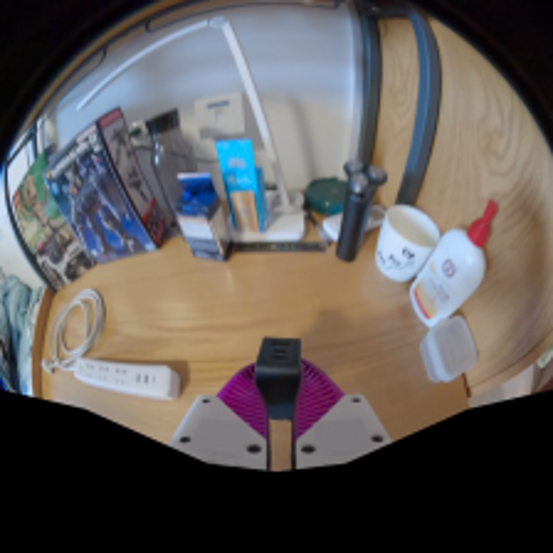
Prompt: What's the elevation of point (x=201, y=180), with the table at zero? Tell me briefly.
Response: It's 5 inches up.

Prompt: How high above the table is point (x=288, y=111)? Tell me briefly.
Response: Its height is 7 inches.

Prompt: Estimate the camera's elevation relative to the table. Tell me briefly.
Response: It's 11 inches up.

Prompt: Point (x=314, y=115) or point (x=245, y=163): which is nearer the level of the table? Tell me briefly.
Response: It's point (x=245, y=163).

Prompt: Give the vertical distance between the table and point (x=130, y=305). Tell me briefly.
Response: Its height is 0 inches.

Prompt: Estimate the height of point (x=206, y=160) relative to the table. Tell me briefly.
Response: It's 4 inches up.

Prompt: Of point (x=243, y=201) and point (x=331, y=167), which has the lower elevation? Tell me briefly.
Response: Point (x=331, y=167) is lower.

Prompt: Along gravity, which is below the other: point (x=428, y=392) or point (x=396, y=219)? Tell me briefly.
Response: Point (x=428, y=392) is lower.

